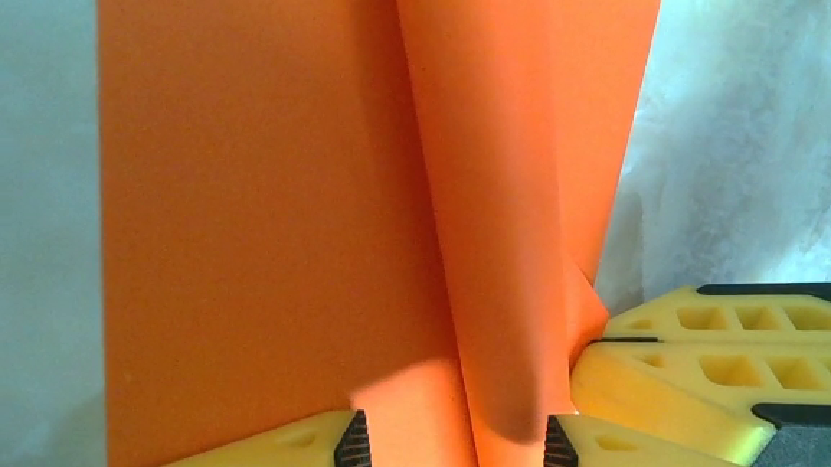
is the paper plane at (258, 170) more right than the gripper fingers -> nope
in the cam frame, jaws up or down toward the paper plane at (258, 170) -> Camera frame says up.
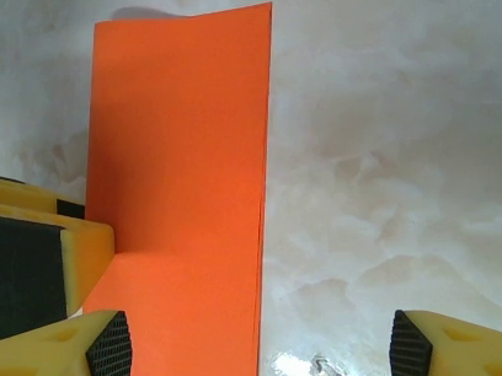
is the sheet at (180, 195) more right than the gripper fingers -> nope
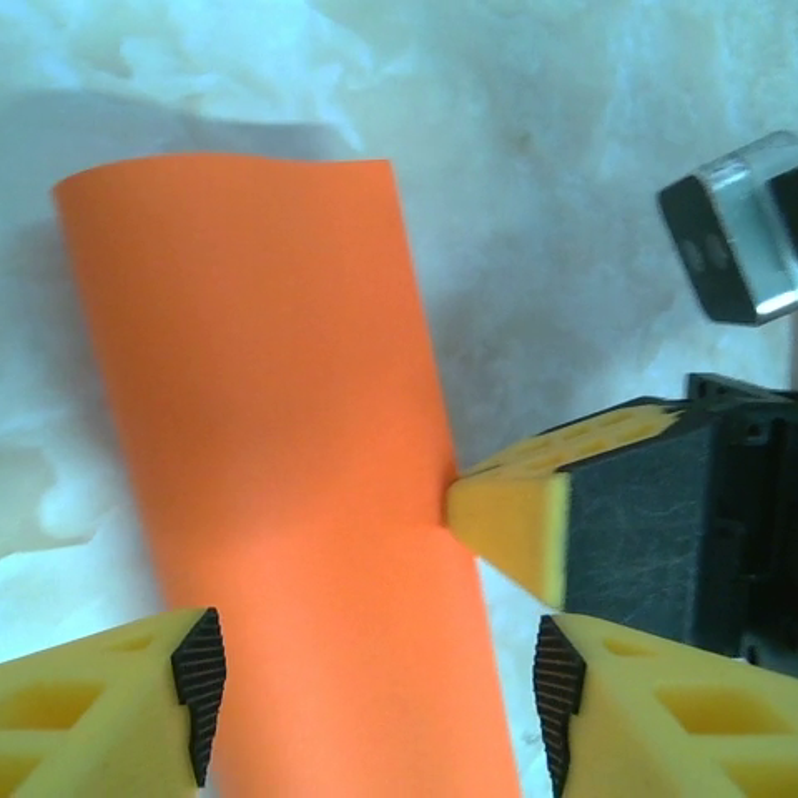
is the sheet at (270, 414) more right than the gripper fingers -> nope
